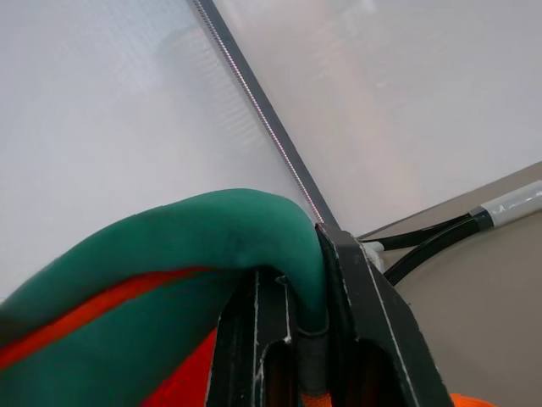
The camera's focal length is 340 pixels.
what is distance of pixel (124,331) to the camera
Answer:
It's 0.083 m away.
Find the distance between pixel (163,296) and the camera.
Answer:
I'd say 0.081 m.
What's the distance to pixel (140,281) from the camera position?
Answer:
Maybe 0.081 m.
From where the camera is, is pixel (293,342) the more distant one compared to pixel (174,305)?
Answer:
nope
